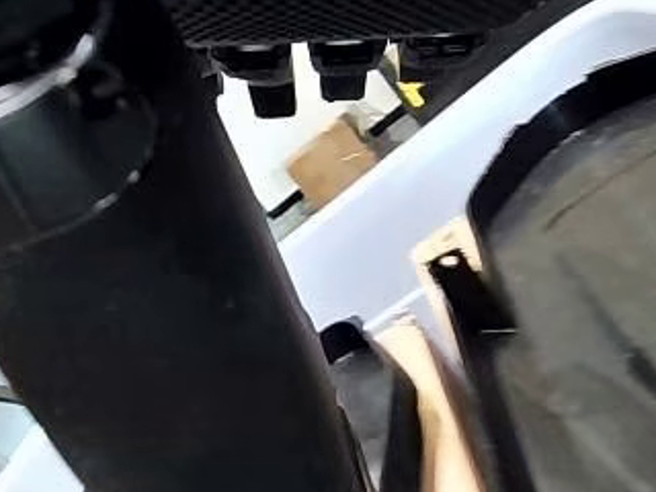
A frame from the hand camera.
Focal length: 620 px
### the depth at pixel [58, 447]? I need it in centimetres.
6.8cm

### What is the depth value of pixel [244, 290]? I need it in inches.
2.6in

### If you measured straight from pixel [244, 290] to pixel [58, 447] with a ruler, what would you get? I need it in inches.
1.1in

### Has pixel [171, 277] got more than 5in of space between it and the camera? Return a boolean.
False

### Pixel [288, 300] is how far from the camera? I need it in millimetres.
72mm

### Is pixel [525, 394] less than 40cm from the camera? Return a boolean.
True

